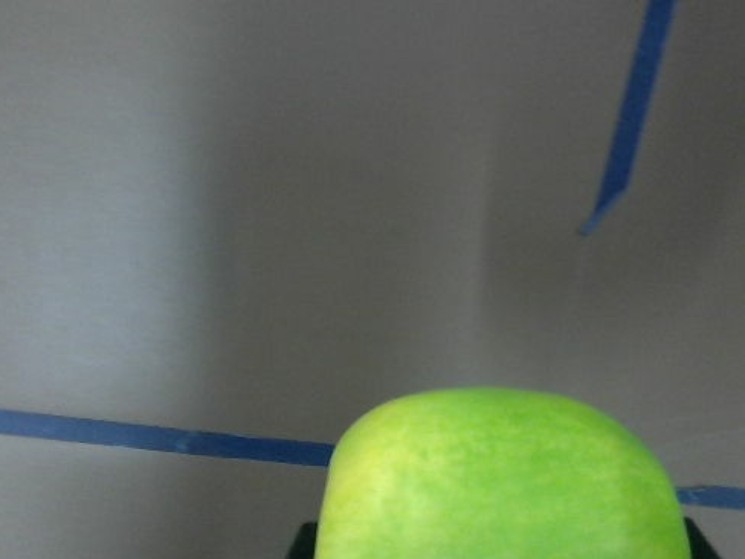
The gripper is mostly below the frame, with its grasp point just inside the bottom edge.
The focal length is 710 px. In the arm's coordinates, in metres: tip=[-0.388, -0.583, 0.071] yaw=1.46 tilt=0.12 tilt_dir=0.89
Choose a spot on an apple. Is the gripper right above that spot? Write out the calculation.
Apple: pixel (499, 523)
Going straight down, the gripper lands at: (492, 549)
Gap right in the image ≈ -0.001 m
Gap up in the image ≈ 0.015 m
Image right, in the arm's axes = (cos(yaw), sin(yaw)) = (cos(1.46), sin(1.46)) = (0.111, 0.994)
Image up, in the arm's axes = (-sin(yaw), cos(yaw)) = (-0.994, 0.111)
Move = gap right · image right + gap up · image up = -0.001 · (0.111, 0.994) + 0.015 · (-0.994, 0.111) = (-0.015, 0.001) m
New position = tip + move = (-0.388, -0.583) + (-0.015, 0.001) = (-0.403, -0.582) m
Length of the move = √((-0.015)² + 0.001²) = 0.015 m
Lined up (within 0.02 m)? 0.015 < 0.02, so yes
